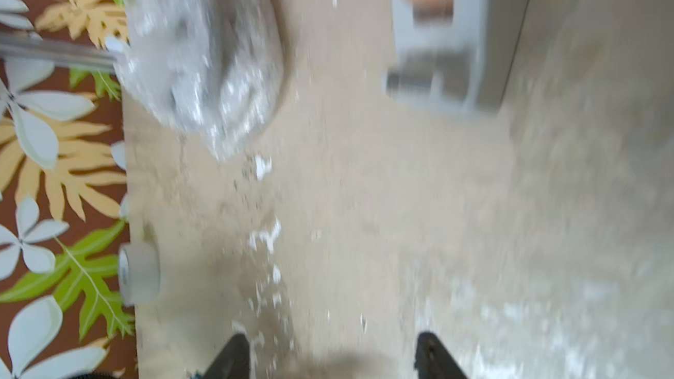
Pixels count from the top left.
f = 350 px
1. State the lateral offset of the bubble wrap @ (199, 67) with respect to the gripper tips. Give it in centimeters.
In the left-right direction, the bubble wrap @ (199, 67) is displaced from the claw by 11.3 centimeters left.
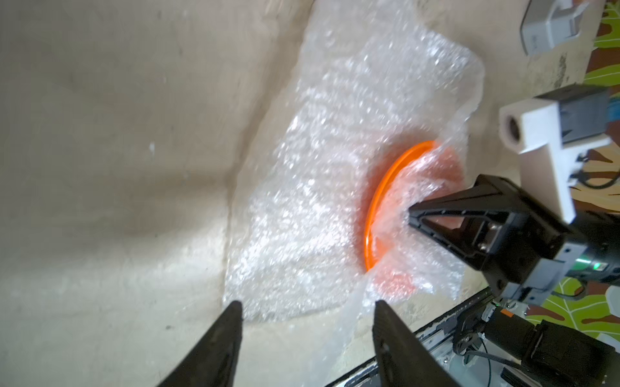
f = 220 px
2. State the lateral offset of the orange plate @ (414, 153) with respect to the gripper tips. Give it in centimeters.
In the left-right direction, the orange plate @ (414, 153) is displaced from the claw by 10.0 centimeters right.
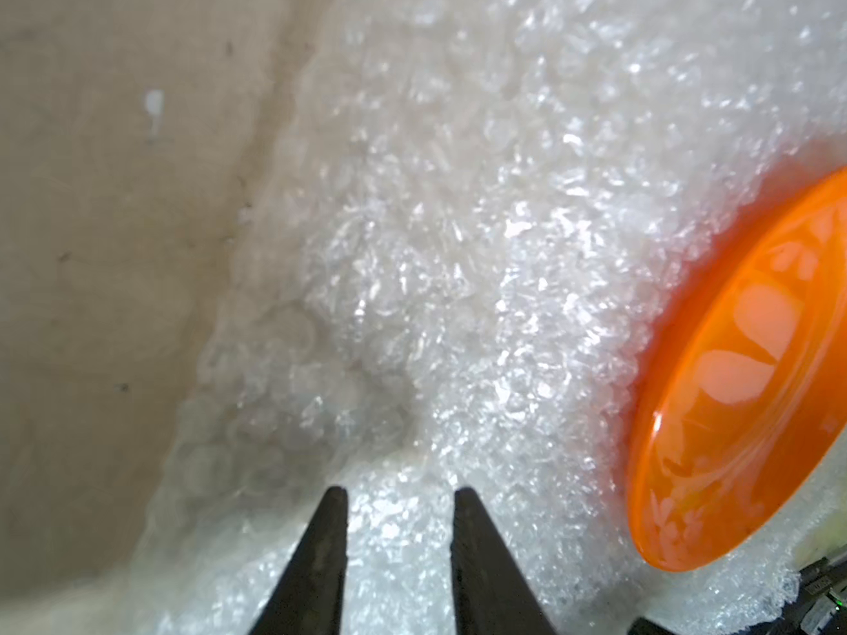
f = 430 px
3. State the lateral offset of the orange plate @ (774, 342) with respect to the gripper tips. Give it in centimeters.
In the left-right direction, the orange plate @ (774, 342) is displaced from the claw by 14.9 centimeters right.
